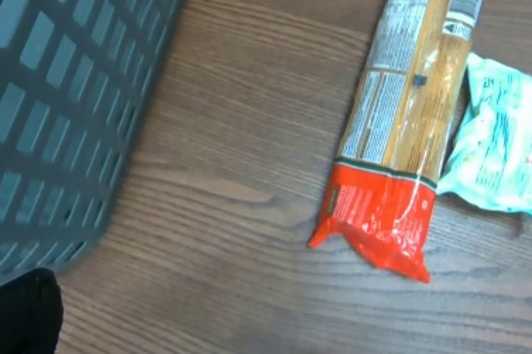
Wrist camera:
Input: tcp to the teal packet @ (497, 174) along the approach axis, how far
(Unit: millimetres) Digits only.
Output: 217
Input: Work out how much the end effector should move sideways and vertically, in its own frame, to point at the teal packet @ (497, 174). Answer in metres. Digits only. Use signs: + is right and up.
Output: 0.148, -0.101
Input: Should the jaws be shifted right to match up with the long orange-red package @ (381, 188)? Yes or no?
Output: yes
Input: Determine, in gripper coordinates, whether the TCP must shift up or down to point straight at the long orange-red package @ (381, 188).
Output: down
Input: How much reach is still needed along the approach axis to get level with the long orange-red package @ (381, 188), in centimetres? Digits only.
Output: 20.8
